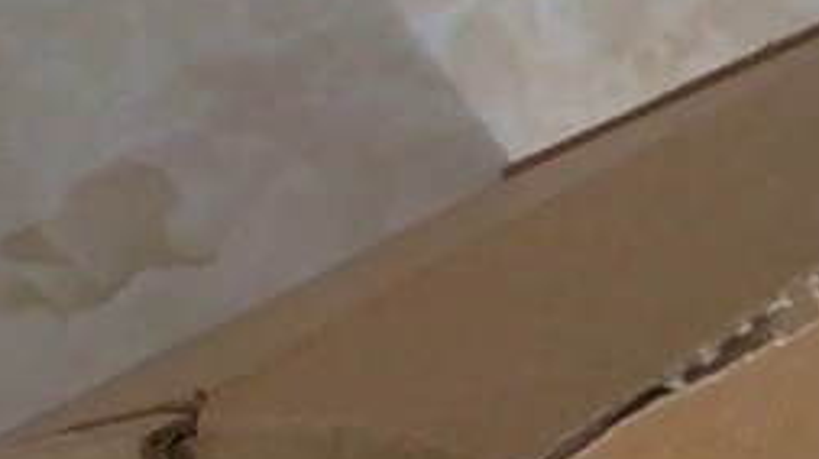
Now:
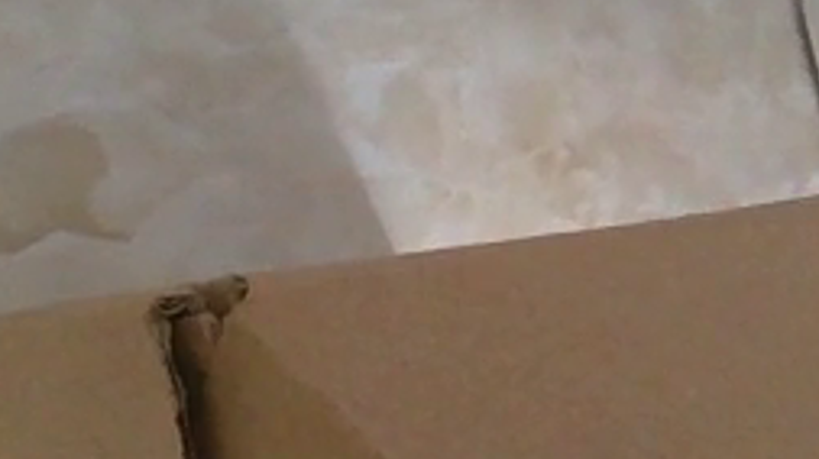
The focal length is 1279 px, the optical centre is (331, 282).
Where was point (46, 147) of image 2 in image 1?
[113, 191]
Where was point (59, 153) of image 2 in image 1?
[127, 194]
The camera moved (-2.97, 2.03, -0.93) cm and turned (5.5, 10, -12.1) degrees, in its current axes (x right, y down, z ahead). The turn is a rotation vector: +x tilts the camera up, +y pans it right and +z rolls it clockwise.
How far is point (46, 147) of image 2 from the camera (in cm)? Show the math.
In image 1: (113, 191)
Lens distortion: small
Without the rotation = (113, 191) rotated by (-5.5, -10, 12.1) degrees = (-111, 242)
Shift in x = -111 - 46 = -157 px
Pixels from centre = -111 - 331 = -442 px
Depth = (focal length * move right - pixels from centre * move ahead) / shift = (1279 * (-2.97) - (-442) * (-0.93)) / (-157) = (-3798.63 - 411.06) / (-157) = -4209.69 / (-157) = 26.8 cm
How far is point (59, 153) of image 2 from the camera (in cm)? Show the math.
In image 1: (127, 194)
Lens distortion: small
Without the rotation = (127, 194) rotated by (-5.5, -10, 12.1) degrees = (-97, 249)
Shift in x = -97 - 59 = -156 px
Pixels from centre = -97 - 331 = -428 px
Depth = (focal length * move right - pixels from centre * move ahead) / shift = (1279 * (-2.97) - (-428) * (-0.93)) / (-156) = (-3798.63 - 398.04) / (-156) = -4196.67 / (-156) = 26.9 cm
